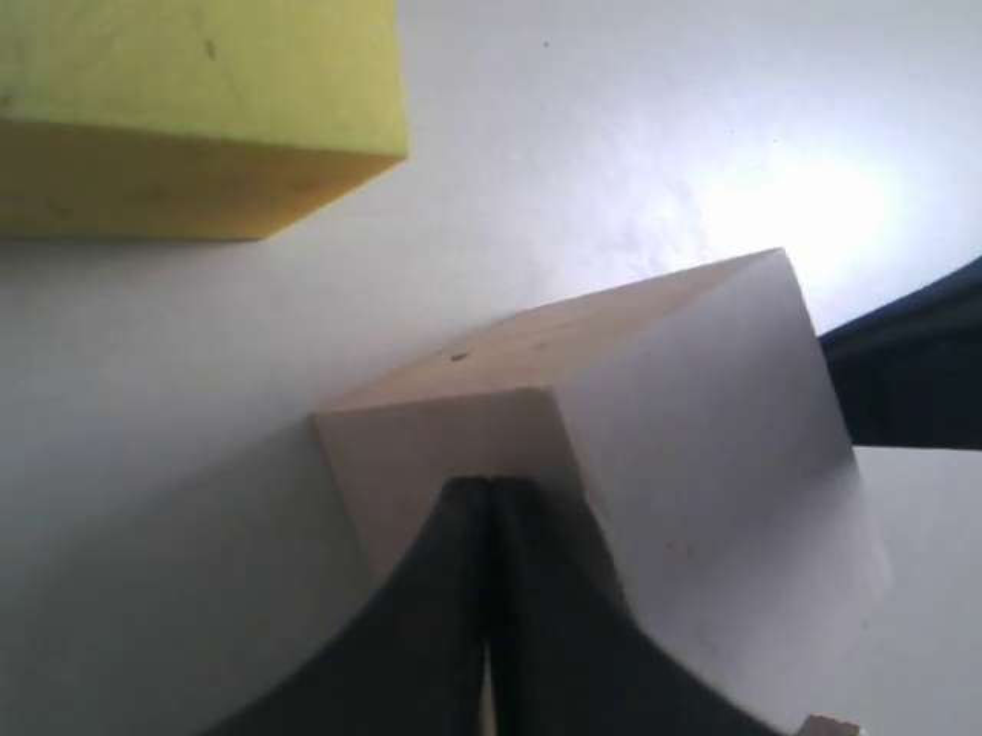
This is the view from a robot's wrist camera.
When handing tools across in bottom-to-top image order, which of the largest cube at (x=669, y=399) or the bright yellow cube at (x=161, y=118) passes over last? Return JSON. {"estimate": "the bright yellow cube"}
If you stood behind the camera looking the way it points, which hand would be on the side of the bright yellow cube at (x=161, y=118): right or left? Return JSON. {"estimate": "left"}
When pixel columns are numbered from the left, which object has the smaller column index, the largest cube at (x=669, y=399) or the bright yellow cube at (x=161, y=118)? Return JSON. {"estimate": "the bright yellow cube"}
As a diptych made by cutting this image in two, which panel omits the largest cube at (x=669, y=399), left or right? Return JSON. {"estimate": "left"}
